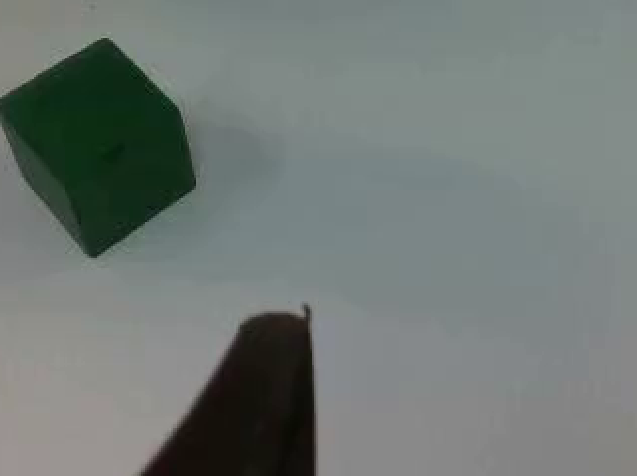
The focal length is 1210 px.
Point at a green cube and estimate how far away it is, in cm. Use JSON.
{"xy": [96, 135], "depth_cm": 42.0}
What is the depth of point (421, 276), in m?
0.439
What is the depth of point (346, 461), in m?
0.395
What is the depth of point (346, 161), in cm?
47.2
